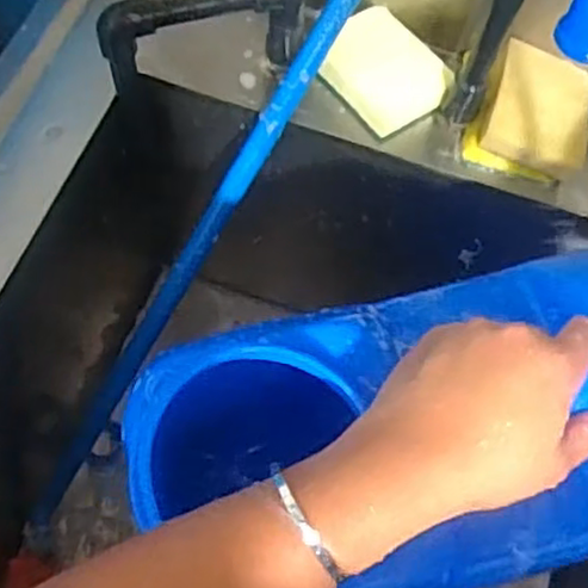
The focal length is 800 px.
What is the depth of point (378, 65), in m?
0.631
